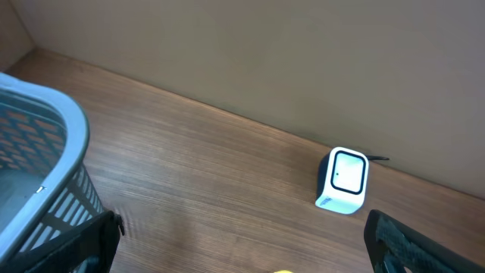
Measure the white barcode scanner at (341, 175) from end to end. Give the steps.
Physical size ~ 14.0 cm
Opposite edges: (338, 212), (345, 148)
Apparent size = sqrt((345 - 338)**2 + (212 - 148)**2) = 64 px
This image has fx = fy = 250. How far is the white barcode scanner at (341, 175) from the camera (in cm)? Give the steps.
Distance from the camera = focal length * physical size / apparent size = 250 * 14.0 / 64 = 54.7 cm
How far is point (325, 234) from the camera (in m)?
0.517
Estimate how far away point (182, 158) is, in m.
0.550
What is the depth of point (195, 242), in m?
0.463
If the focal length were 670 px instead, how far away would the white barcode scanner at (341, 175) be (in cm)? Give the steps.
Distance from the camera = focal length * physical size / apparent size = 670 * 14.0 / 64 = 146.6 cm
